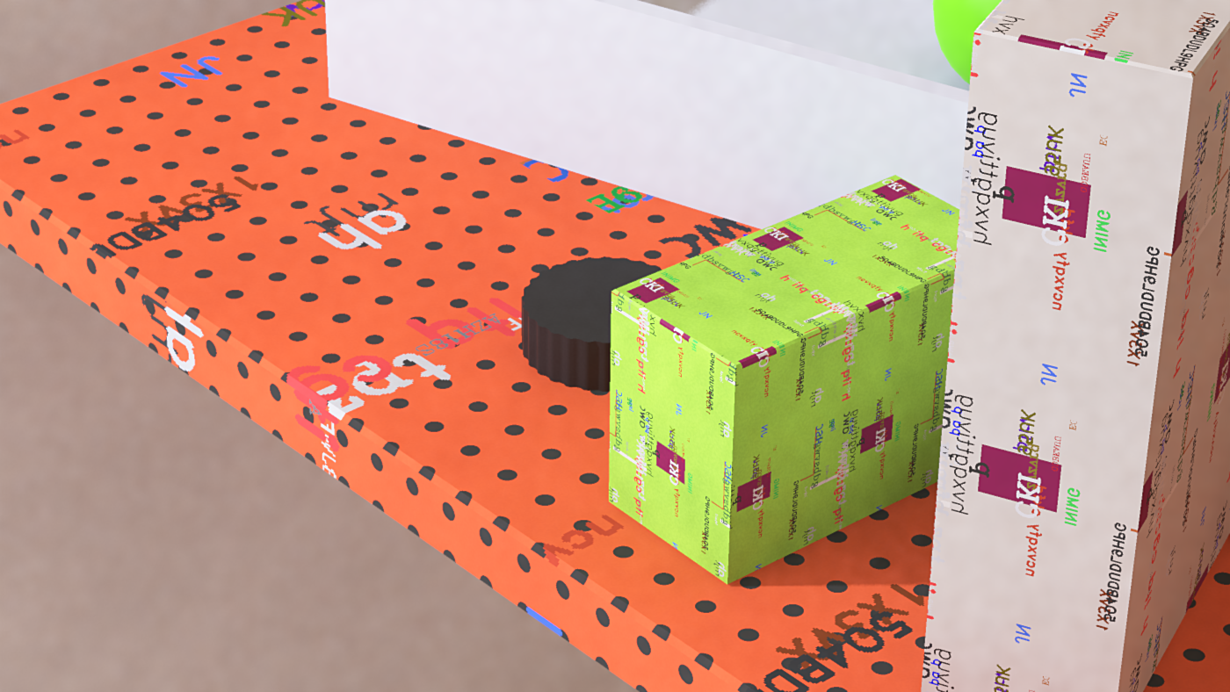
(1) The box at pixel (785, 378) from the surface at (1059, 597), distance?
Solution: ~11.4 centimeters.
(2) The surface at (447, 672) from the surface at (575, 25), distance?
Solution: ~66.4 centimeters.
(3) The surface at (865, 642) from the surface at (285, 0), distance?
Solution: ~62.5 centimeters.
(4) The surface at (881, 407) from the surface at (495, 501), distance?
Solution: ~12.9 centimeters.
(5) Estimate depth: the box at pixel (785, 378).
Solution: ~94.2 centimeters.
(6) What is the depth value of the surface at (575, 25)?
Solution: ~116.3 centimeters.
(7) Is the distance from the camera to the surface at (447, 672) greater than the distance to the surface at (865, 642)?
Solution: Yes.
